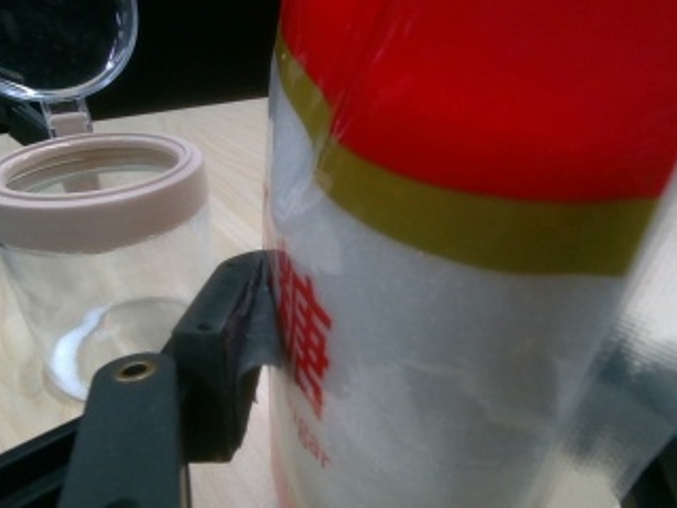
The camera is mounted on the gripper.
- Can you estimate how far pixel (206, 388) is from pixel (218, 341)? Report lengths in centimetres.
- 0.8 cm
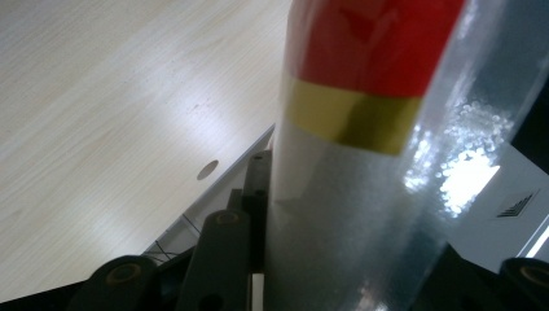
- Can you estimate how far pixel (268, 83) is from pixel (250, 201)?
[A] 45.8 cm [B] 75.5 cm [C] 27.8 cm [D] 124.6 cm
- A
